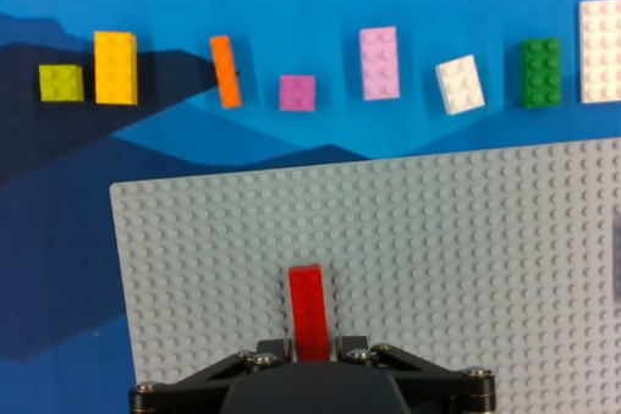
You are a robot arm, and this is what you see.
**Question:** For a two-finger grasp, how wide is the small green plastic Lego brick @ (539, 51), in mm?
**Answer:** I'd say 18 mm.

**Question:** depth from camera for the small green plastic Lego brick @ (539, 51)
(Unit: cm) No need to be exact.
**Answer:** Looks like 26 cm.

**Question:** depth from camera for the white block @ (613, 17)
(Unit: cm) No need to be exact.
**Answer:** Somewhere near 27 cm.

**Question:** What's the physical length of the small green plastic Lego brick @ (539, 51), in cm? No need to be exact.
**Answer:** 3 cm or so.

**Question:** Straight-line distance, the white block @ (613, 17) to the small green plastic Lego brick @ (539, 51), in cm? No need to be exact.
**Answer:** Approximately 4 cm.

